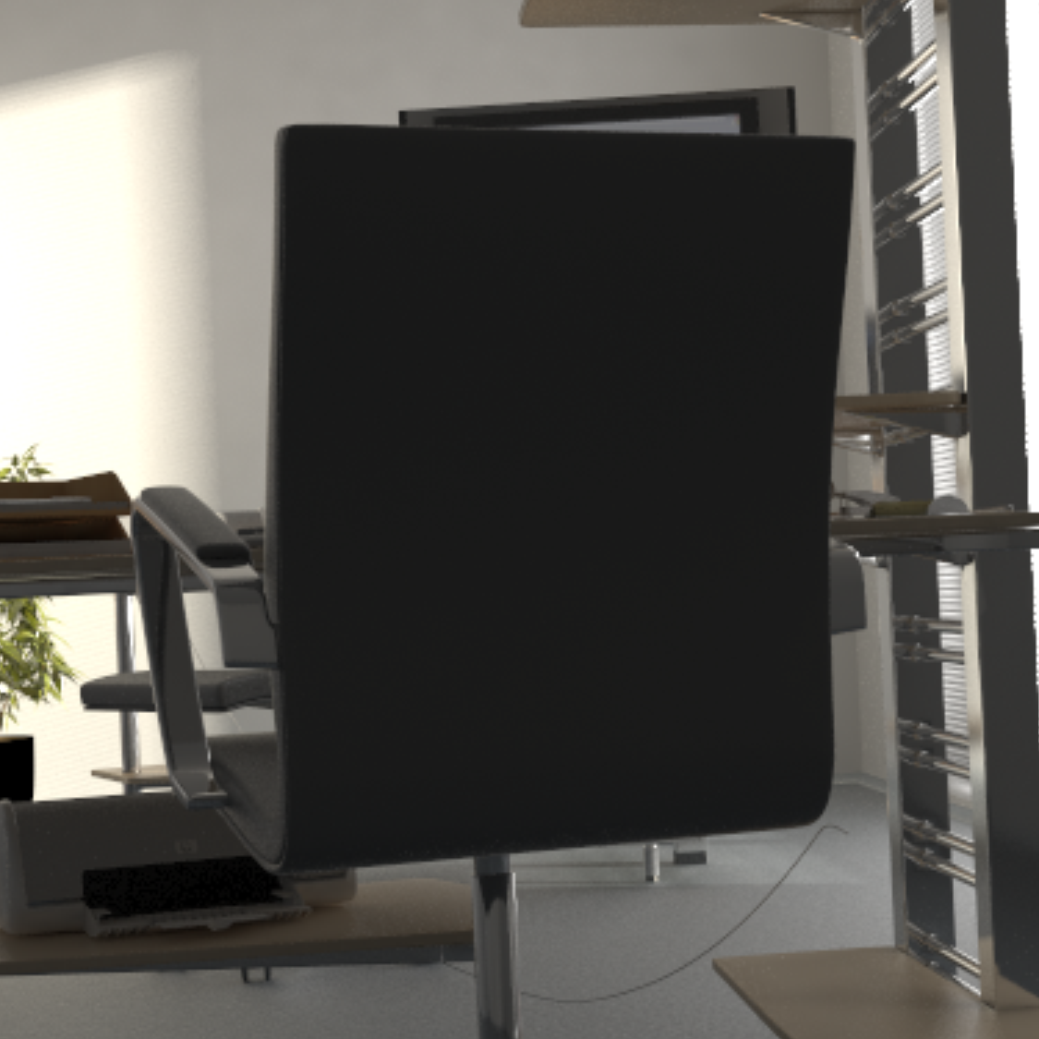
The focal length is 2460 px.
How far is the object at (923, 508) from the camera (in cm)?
284.8
